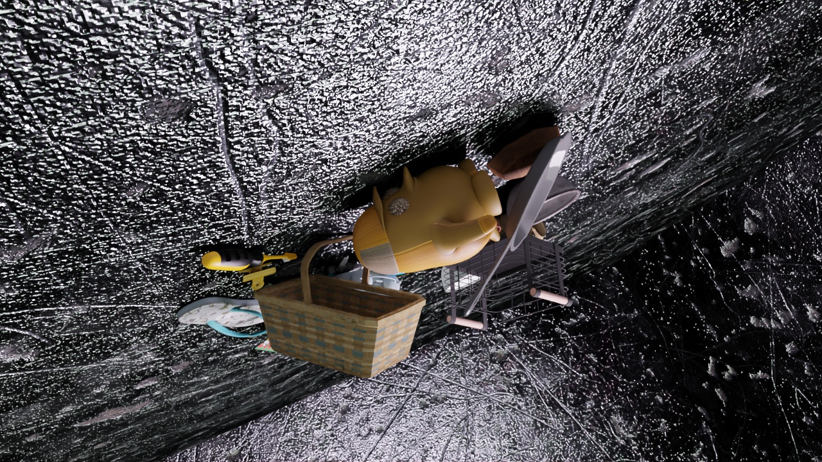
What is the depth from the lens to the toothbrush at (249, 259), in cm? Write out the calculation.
Edges: (201, 259), (295, 259)
True span parallel to the image plane ≈ 13.1 cm
Span in the image = 295 − 201 = 94 px
Focal length ≈ 590 px
Distance from the camera = focal length × true span / span in the image = 590 × 13.1 / 94 = 82.2 cm
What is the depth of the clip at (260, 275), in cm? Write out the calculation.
Edges: (274, 266), (253, 290)
True span parallel to the image plane ≈ 4.9 cm
Span in the image = √((274 − 253)² + (290 − 266)²) = 32 px
Distance from the camera = focal length × true span / span in the image = 590 × 4.9 / 32 = 90.3 cm
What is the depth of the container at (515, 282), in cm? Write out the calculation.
Edges: (442, 284), (561, 250)
True span parallel to the image plane ≈ 25.1 cm
Span in the image = √((561 − 442)² + (284 − 250)²) = 124 px
Distance from the camera = focal length × true span / span in the image = 590 × 25.1 / 124 = 119.4 cm
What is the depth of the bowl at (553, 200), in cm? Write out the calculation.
Edges: (506, 204), (579, 197)
True span parallel to the image plane ≈ 13.8 cm
Span in the image = √((579 − 506)² + (204 − 197)²) = 73 px
Distance from the camera = focal length × true span / span in the image = 590 × 13.8 / 73 = 111.5 cm
